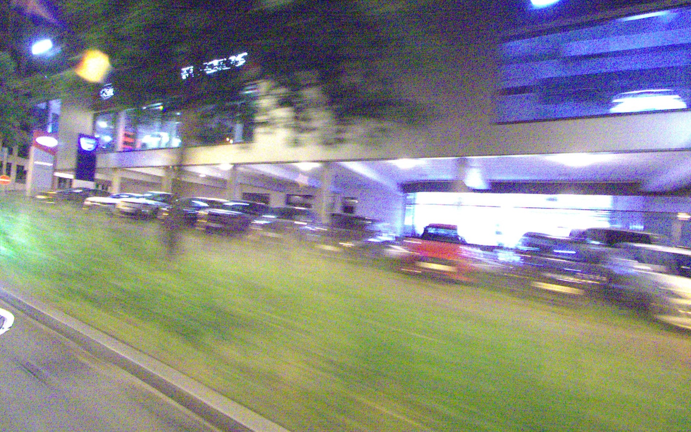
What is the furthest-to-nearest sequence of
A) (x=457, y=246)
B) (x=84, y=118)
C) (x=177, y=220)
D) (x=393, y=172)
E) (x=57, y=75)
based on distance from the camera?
(x=84, y=118), (x=393, y=172), (x=457, y=246), (x=57, y=75), (x=177, y=220)

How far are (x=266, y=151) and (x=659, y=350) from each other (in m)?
15.7

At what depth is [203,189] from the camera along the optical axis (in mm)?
37471

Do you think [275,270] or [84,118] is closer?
[275,270]

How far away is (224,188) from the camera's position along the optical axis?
1349 inches

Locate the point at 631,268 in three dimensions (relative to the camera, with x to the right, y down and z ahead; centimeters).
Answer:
(644, 94, 803)

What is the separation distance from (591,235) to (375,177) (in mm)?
11122

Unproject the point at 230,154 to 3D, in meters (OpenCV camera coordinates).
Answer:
(-6.11, -3.58, 18.59)

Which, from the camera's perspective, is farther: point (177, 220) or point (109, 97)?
point (109, 97)

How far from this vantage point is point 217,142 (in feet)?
28.3

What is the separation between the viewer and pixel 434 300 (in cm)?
693

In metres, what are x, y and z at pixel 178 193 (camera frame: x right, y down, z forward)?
(-2.52, -0.46, 5.29)

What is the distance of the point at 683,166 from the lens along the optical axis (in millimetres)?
13217

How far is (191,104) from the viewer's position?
5.32 m

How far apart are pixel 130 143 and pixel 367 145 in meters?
22.4

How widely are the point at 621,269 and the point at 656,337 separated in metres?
3.00

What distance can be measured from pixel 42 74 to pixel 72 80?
0.43 meters

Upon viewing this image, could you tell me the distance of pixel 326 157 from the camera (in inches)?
610

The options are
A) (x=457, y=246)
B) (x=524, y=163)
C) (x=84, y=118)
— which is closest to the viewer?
(x=457, y=246)

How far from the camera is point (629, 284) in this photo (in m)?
7.98

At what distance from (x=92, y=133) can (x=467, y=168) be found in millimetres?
27188

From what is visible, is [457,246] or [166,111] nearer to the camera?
[166,111]

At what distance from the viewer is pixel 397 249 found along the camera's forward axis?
55.8 ft
